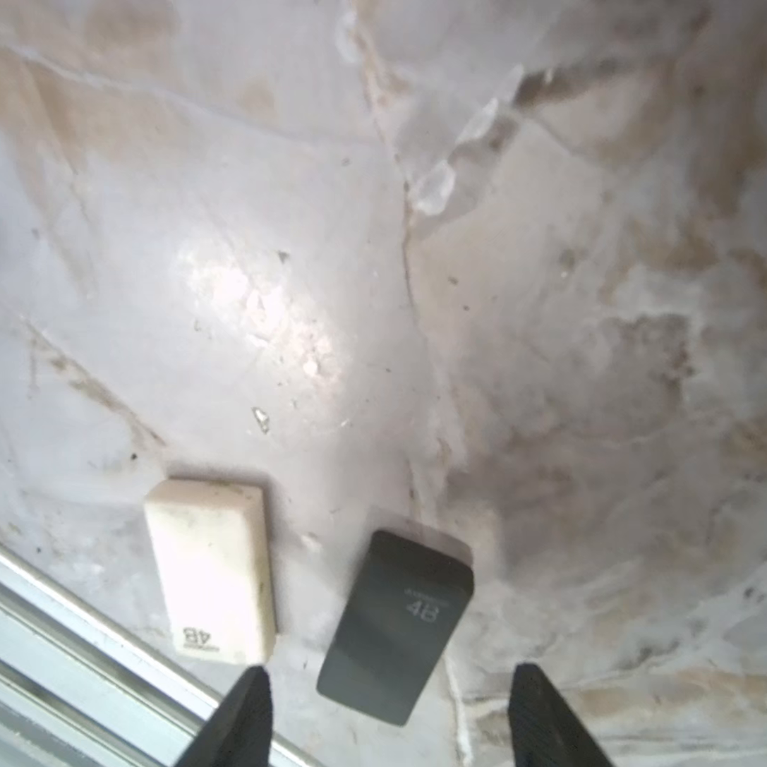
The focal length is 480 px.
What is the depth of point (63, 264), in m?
0.097
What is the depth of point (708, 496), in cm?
9.8
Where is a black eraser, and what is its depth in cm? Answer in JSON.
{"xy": [414, 586], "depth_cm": 10.5}
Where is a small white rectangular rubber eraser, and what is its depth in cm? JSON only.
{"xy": [207, 524], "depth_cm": 10.4}
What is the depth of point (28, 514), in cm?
12.4
